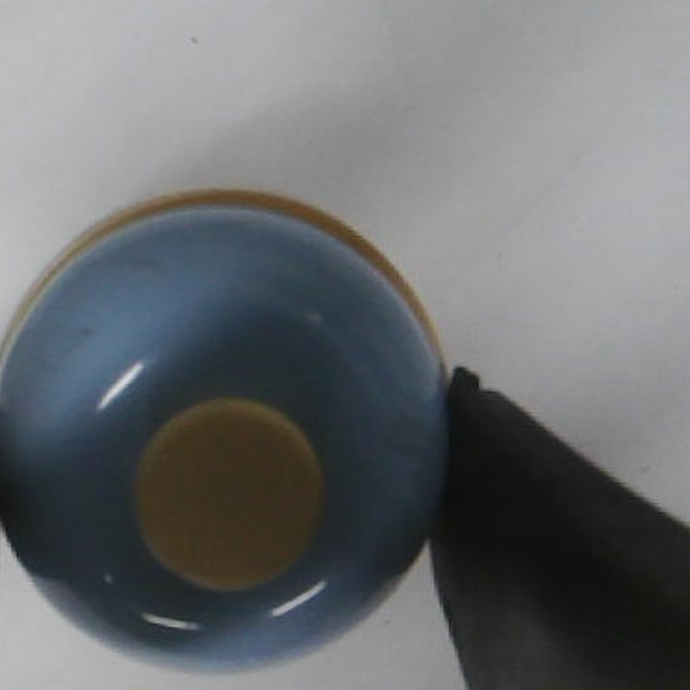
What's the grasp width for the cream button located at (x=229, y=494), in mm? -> 19 mm
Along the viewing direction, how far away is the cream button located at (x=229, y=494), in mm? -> 93 mm
